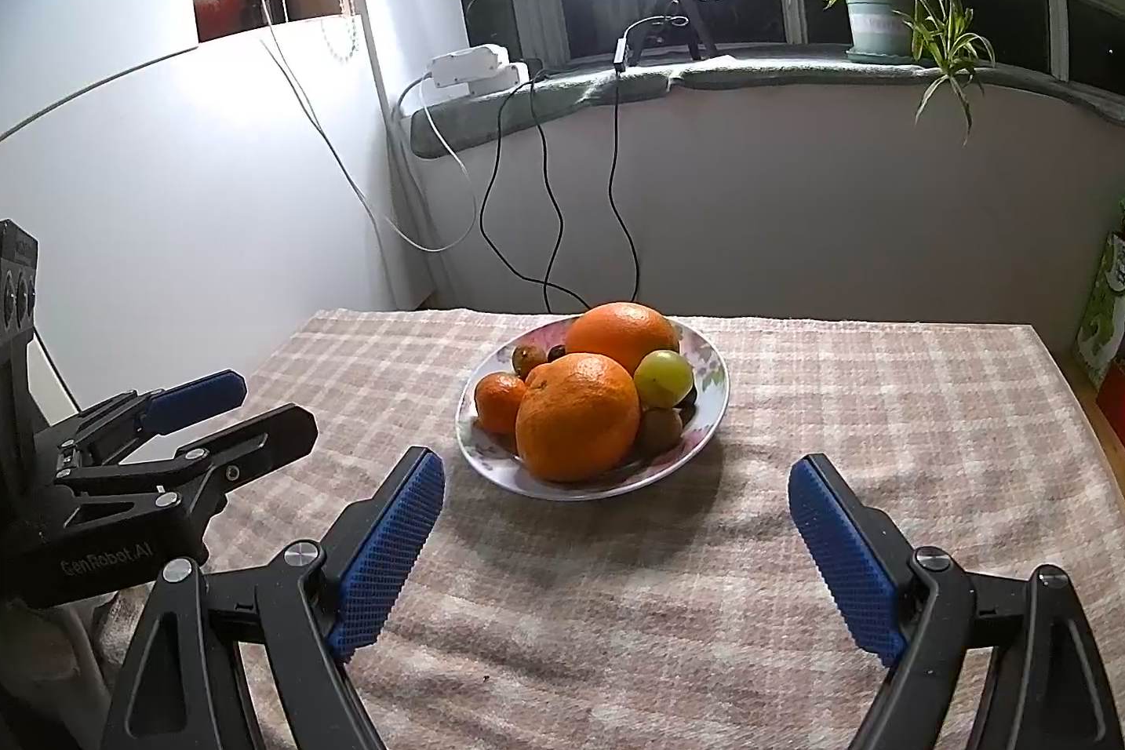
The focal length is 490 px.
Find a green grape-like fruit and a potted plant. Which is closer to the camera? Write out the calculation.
Green grape-like fruit: at (662, 376), depth ≈ 26.4 cm
Potted plant: at (877, 13), depth ≈ 47.5 cm
Compare the depths: 26.4 < 47.5
Closer: green grape-like fruit
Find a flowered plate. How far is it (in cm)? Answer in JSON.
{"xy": [707, 415], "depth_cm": 27.9}
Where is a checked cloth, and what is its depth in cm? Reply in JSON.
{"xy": [883, 410], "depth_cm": 28.7}
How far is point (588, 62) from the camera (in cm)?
119.7
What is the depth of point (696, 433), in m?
0.27
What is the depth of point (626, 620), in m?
0.20
